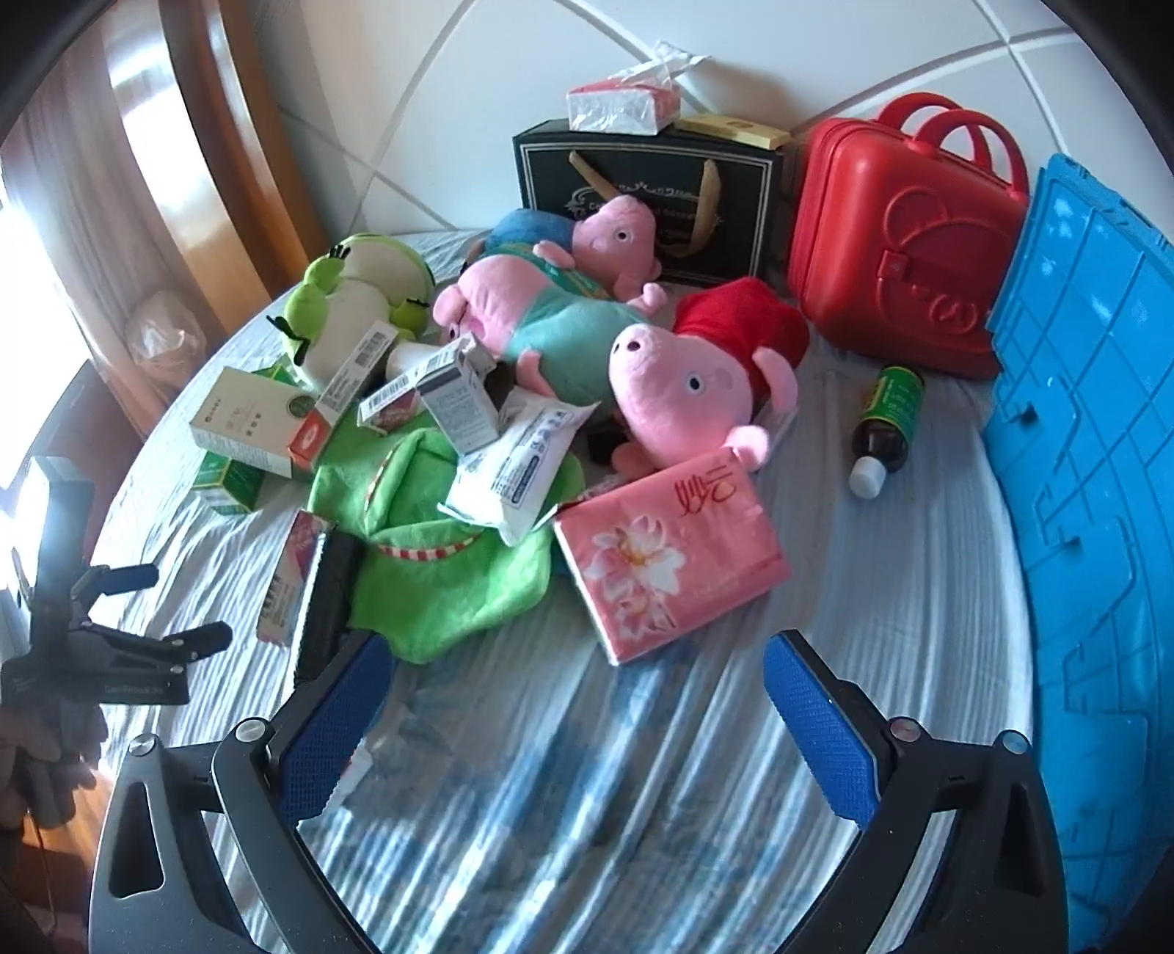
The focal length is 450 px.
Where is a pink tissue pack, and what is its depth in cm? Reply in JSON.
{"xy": [662, 555], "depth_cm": 23.7}
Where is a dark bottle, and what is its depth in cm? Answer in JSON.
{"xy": [882, 439], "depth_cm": 28.7}
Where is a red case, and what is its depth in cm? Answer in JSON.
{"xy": [907, 230], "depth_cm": 24.7}
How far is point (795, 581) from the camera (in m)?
0.275
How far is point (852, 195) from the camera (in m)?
0.252
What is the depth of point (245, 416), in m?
0.312
